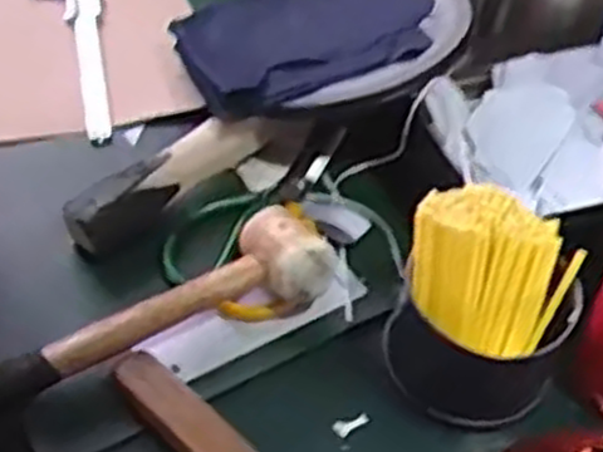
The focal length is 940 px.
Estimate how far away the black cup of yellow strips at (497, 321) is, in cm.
54.4
